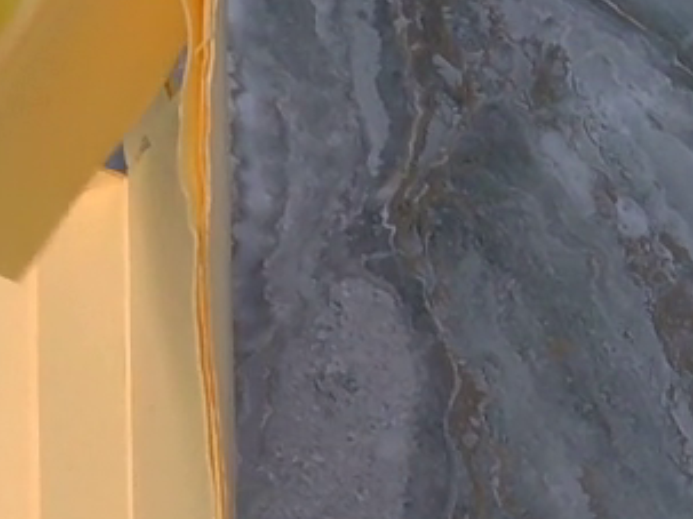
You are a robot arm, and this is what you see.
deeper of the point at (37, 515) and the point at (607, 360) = The point at (607, 360).
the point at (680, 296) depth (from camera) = 36.4 centimetres.
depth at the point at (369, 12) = 39.1 centimetres.
